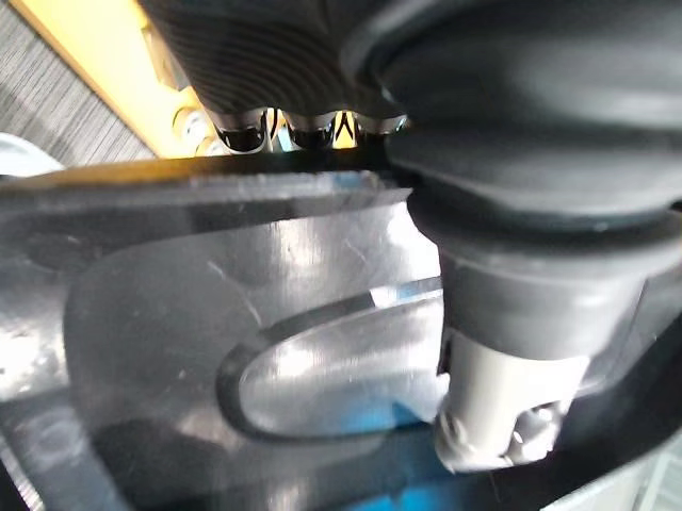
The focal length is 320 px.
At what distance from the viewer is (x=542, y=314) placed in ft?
0.208

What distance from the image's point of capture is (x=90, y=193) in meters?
0.063

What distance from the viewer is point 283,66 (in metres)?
0.073

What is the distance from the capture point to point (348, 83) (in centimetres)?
7.2

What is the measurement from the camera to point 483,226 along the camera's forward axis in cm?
5.9

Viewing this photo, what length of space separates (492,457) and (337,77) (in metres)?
0.125

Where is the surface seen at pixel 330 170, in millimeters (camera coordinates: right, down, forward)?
(-5, -24, 83)

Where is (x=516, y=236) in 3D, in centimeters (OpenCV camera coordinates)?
(2.9, -0.5, 5.7)

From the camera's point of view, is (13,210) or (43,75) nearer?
(13,210)

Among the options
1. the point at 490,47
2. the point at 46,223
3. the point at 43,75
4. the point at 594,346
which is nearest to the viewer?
the point at 490,47

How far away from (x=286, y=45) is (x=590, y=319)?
8.4cm

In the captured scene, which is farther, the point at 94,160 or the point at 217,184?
the point at 94,160

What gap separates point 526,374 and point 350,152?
0.071 metres

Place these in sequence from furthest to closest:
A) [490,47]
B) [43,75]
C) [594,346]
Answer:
[43,75] > [594,346] > [490,47]

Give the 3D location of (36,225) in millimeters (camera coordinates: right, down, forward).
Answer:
(-94, -12, 95)

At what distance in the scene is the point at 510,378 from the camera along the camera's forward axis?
0.075 meters

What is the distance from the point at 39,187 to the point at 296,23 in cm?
6.0

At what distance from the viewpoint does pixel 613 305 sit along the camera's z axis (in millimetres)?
65

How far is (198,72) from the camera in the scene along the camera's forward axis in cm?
8.2

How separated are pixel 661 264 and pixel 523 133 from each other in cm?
4.2

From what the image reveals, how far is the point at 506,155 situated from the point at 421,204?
0.067ft

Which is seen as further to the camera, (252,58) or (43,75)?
(43,75)

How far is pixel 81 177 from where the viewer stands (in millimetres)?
78
